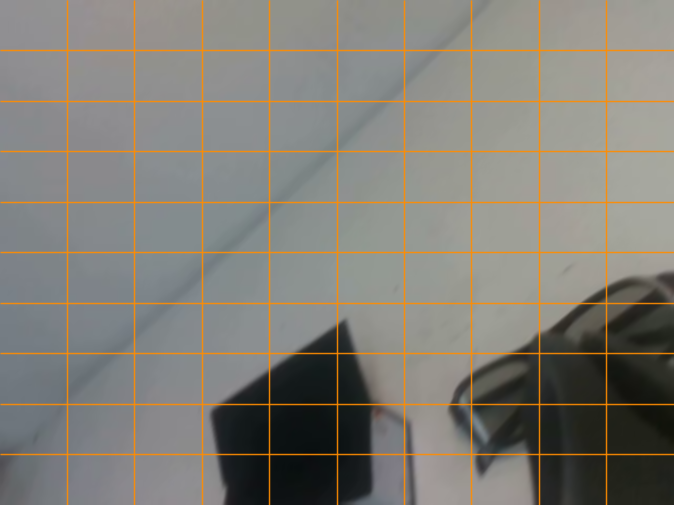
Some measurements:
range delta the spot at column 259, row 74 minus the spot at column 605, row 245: 12.6 inches
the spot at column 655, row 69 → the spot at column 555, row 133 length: 3.1 inches
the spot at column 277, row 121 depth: 29.7 inches
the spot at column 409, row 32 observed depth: 28.2 inches
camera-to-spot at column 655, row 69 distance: 17.7 inches
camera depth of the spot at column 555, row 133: 19.5 inches
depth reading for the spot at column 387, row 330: 20.3 inches
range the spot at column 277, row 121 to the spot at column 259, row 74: 2.5 inches
